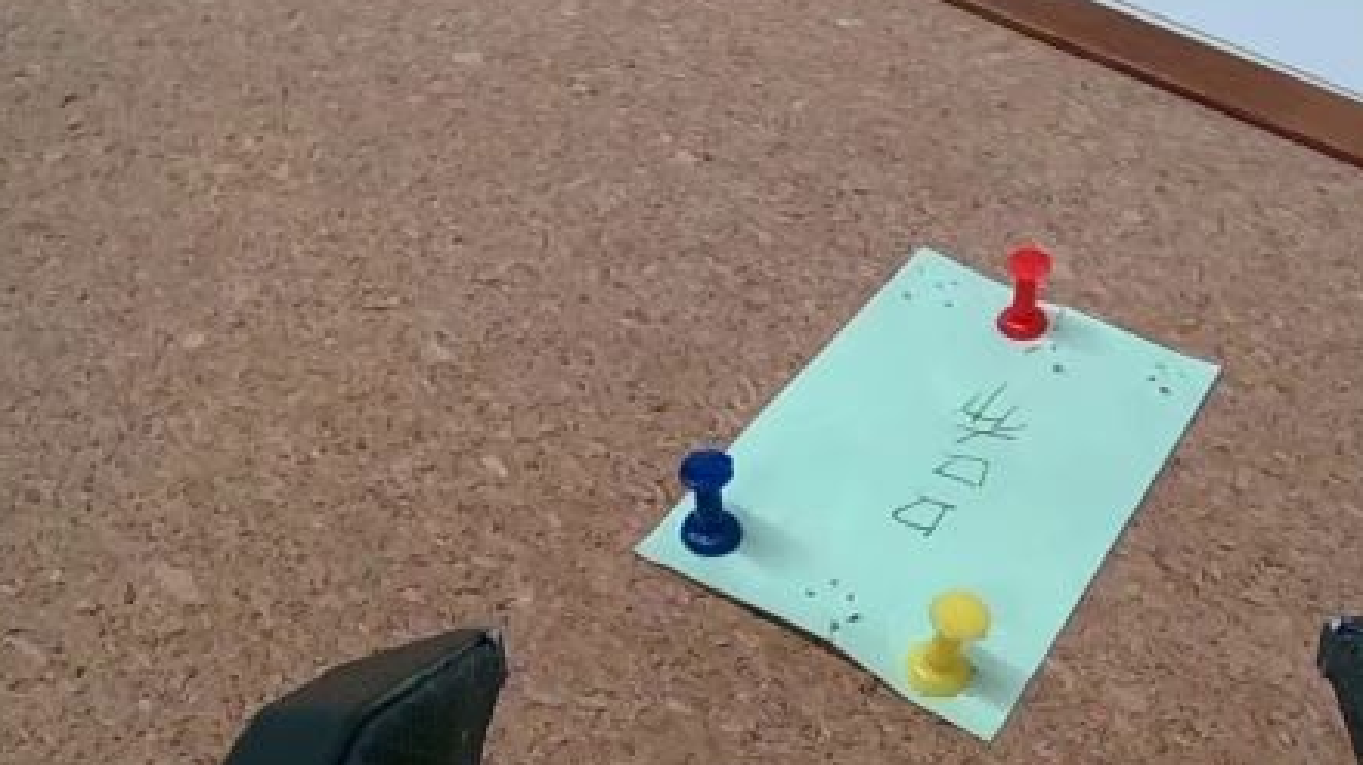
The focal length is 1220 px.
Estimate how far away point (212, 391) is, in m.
0.169
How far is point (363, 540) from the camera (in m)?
0.153
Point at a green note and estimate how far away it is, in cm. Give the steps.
Position in the image: (933, 490)
Opposite edges: (793, 378), (1101, 569)
Apparent span = sqrt((1101 - 793)**2 + (569 - 378)**2) = 362 px
Real span ~ 5.1 cm
Depth = focal length * real span / apparent span = 1220 * 5.1 / 362 = 17.2 cm
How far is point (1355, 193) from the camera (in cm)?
21.0
